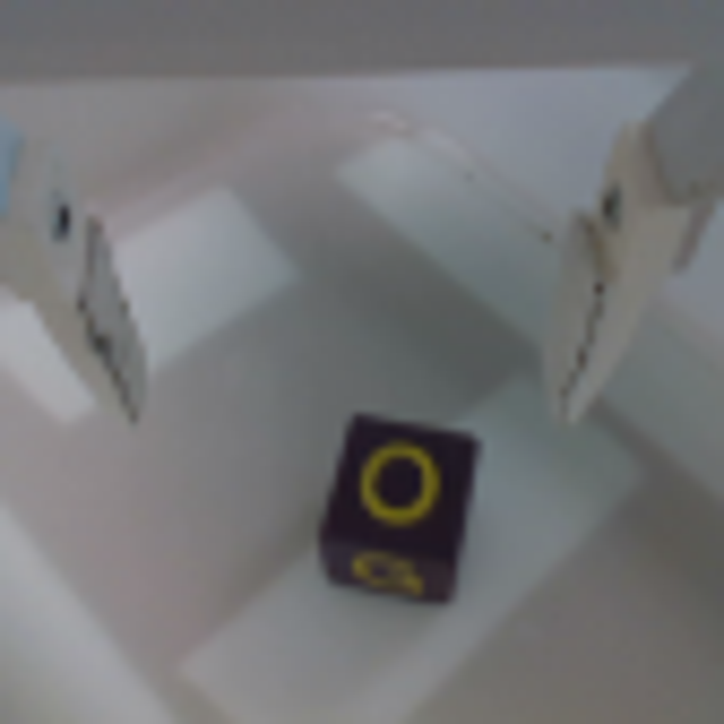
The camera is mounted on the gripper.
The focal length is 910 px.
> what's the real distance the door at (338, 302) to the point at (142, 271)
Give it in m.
There isn't a door in this view.
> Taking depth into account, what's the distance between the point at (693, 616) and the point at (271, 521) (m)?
My estimate is 0.116 m.
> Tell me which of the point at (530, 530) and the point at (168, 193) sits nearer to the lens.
The point at (530, 530) is closest.
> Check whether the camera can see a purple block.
Yep.
